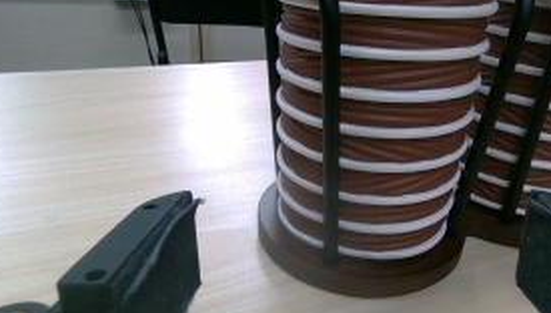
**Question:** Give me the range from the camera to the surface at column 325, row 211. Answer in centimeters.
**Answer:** 17.6

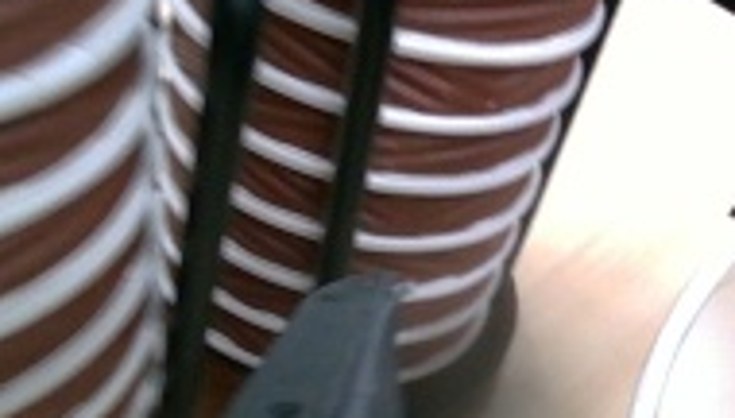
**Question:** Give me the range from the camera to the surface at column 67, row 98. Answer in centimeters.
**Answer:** 9.8

